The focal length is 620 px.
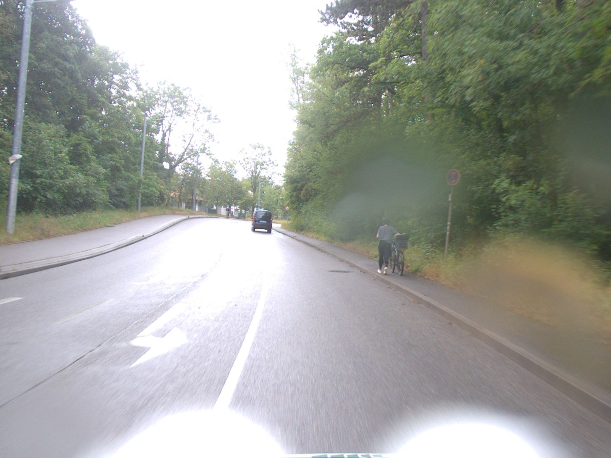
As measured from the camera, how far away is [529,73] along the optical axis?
1358cm

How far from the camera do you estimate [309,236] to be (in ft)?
142

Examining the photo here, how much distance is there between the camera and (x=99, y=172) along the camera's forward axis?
132 ft

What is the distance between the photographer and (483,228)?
17751 millimetres

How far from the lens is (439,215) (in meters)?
18.9

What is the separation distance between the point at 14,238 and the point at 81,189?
1229cm

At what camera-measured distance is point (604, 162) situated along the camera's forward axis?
29.8ft

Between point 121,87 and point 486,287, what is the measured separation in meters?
49.4

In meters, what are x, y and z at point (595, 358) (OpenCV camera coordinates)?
(3.20, 1.36, 6.69)

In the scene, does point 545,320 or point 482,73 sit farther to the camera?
point 482,73

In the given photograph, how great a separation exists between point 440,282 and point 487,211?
12.9 ft

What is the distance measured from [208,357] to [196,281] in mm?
8597

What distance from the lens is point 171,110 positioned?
7726 cm

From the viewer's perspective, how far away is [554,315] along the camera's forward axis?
370 inches

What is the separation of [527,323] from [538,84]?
667 centimetres

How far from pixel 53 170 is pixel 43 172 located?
2.77 ft

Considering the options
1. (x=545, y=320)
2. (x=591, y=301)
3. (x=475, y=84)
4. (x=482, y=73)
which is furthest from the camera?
(x=475, y=84)

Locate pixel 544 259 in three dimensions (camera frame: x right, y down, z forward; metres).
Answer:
(5.00, 0.60, 12.74)

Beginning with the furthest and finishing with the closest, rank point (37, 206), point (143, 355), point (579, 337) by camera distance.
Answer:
point (37, 206) → point (579, 337) → point (143, 355)

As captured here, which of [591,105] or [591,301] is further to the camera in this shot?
[591,105]

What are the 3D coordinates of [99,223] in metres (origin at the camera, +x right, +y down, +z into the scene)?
(-11.93, -0.30, 36.16)

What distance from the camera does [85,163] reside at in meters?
39.2

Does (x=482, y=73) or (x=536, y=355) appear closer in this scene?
(x=536, y=355)
